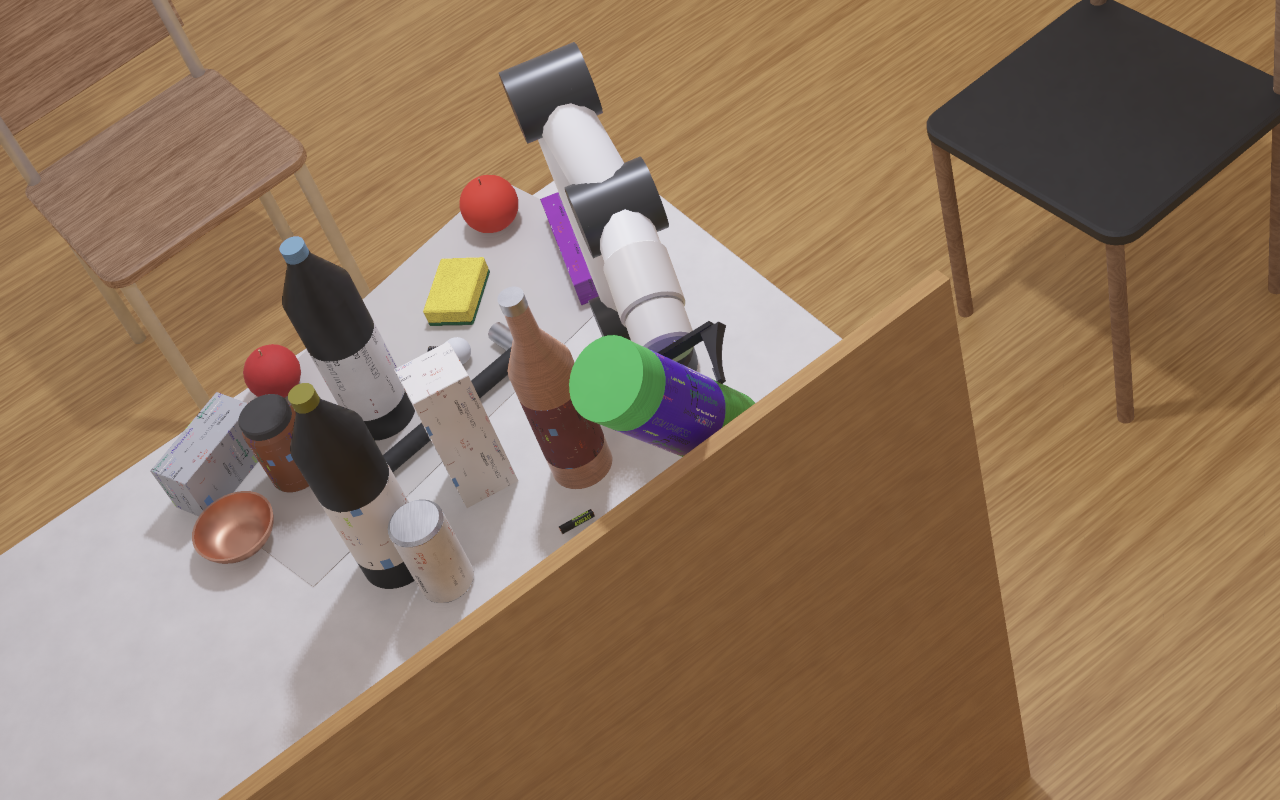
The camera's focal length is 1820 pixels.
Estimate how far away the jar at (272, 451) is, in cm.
236.4
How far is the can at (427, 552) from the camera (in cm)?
204.4
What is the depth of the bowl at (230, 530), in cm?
220.5
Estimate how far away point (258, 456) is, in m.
2.235
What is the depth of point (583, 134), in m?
2.002
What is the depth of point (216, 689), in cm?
211.8
